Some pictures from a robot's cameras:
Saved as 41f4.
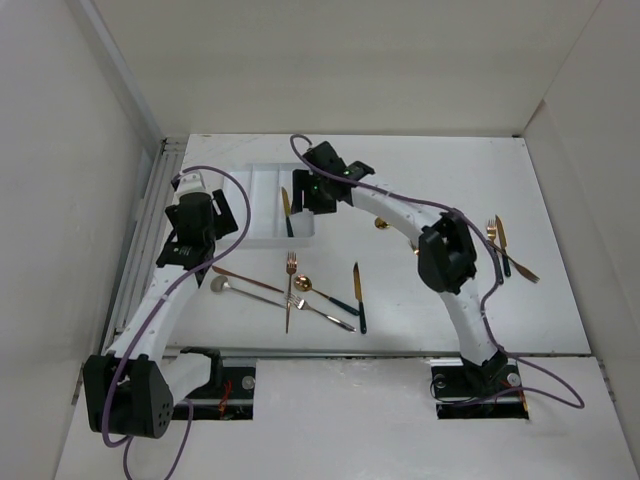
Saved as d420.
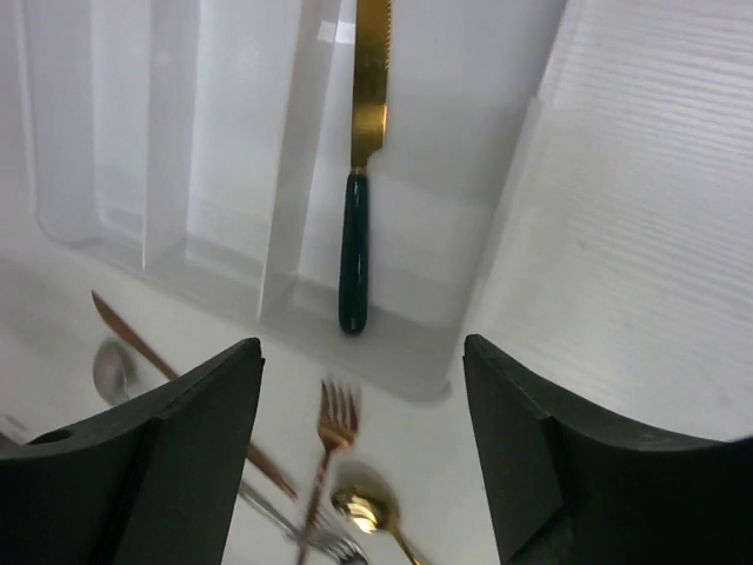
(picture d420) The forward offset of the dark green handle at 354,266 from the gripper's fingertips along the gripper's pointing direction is eight centimetres.
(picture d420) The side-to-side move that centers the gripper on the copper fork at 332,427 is two centimetres to the left.
